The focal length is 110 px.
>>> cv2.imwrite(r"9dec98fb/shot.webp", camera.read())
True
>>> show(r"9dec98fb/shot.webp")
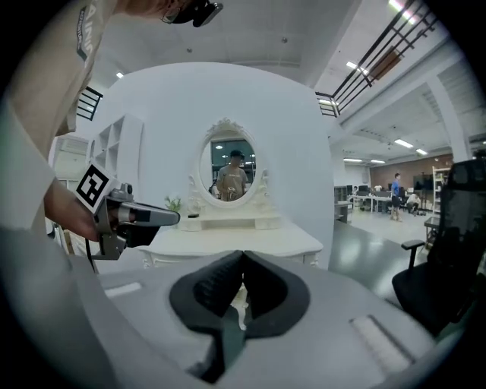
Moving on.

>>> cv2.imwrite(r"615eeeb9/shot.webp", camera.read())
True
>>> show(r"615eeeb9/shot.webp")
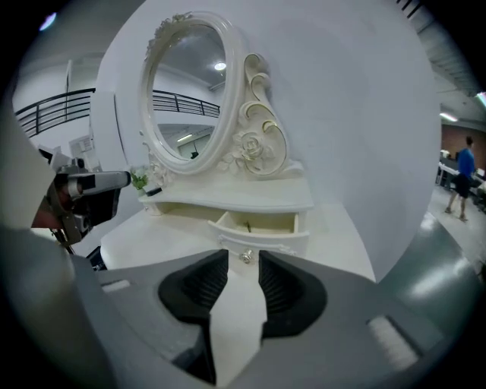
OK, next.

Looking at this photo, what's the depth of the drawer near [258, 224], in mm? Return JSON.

{"estimate_mm": 258}

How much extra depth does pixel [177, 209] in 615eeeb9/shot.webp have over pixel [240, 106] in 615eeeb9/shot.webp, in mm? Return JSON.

{"estimate_mm": 238}

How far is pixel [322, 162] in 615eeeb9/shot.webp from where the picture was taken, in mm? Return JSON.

{"estimate_mm": 265}

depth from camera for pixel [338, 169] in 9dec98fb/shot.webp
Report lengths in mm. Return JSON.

{"estimate_mm": 2717}

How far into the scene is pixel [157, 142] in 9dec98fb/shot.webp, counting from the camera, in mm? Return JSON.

{"estimate_mm": 950}

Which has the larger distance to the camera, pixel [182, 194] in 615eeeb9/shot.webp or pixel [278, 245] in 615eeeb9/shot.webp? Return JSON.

{"estimate": "pixel [182, 194] in 615eeeb9/shot.webp"}

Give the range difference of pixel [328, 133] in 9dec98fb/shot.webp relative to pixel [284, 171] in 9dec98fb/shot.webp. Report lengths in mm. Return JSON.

{"estimate_mm": 1416}

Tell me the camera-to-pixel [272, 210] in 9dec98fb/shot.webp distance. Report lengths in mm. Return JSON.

{"estimate_mm": 875}

